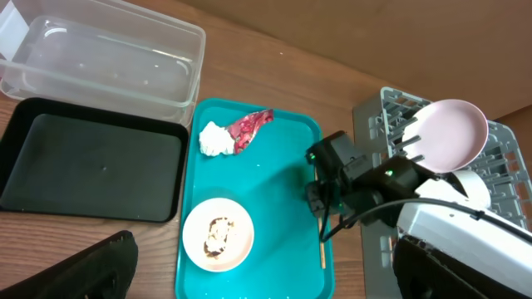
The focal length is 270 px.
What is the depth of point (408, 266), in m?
0.087
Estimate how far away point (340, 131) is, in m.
0.407
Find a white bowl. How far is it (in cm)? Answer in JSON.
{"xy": [217, 208], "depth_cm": 48.3}
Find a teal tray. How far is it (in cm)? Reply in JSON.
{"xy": [259, 178], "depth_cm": 57.0}
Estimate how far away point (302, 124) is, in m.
0.658
